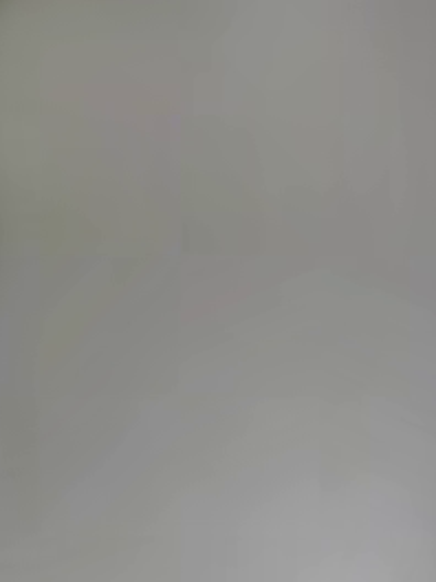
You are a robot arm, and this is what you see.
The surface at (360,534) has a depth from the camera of 34.3 cm.
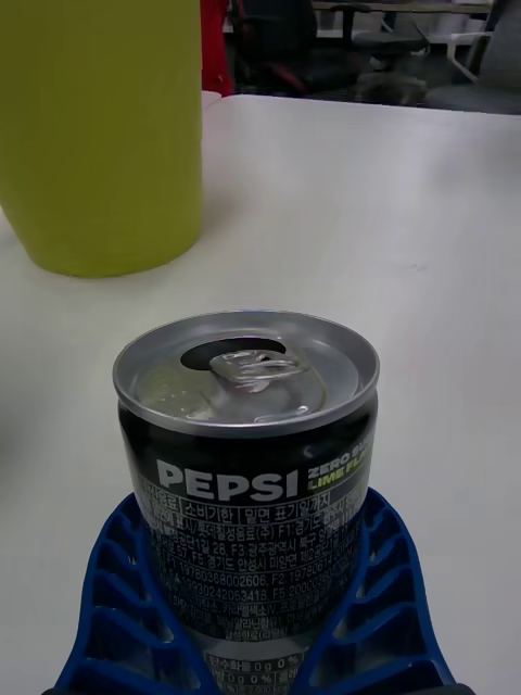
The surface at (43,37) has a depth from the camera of 21.6 cm.
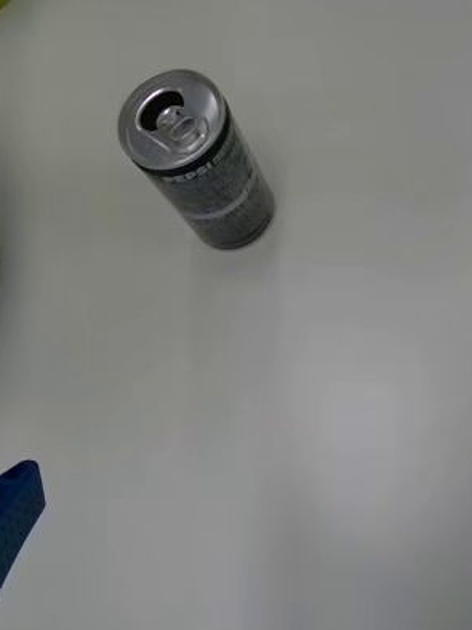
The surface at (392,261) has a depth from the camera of 34.8 cm.
